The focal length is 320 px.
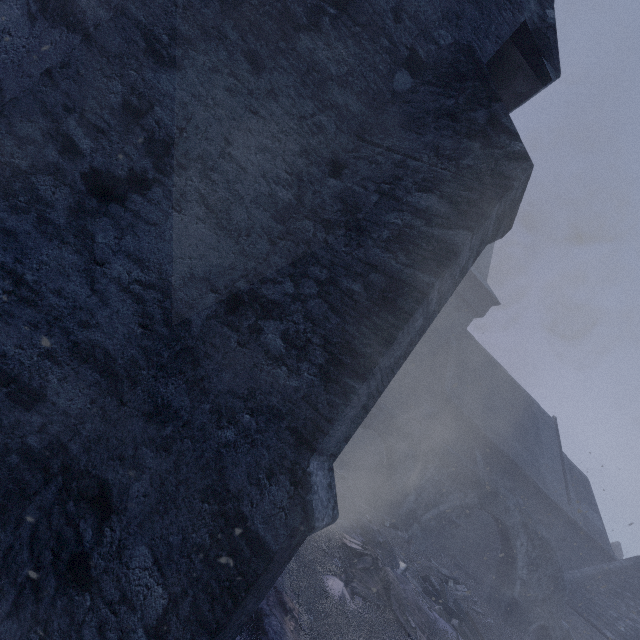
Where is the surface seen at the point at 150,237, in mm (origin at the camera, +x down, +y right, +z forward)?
(-658, -1352, 2553)

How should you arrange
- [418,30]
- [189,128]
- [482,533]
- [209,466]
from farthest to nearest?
[482,533], [418,30], [189,128], [209,466]

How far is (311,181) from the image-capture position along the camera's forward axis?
2.88 m

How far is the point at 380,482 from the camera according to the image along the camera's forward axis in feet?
45.6

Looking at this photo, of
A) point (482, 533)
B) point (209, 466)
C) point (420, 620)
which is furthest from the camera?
point (482, 533)

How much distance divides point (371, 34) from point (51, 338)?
151 inches

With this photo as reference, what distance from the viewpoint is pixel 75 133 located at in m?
2.42

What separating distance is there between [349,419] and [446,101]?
2860 mm

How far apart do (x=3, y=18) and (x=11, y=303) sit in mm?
1776

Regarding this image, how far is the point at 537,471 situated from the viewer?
2120cm

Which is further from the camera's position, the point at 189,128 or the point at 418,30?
the point at 418,30

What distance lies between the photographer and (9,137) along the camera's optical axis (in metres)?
2.32

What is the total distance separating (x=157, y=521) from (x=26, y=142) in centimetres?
282

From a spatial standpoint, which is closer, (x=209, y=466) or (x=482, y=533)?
(x=209, y=466)

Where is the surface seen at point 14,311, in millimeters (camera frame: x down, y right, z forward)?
(-62, -2224, 2330)

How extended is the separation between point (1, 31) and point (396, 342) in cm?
314

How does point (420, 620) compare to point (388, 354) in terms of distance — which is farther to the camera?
point (420, 620)

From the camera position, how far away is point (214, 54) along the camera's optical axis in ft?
8.75

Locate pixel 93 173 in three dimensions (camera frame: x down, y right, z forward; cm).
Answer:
(-112, -173, 245)

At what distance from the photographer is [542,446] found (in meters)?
23.2

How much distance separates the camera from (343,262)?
247 cm

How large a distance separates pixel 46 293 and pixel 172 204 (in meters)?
1.14

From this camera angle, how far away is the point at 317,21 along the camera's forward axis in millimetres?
2889
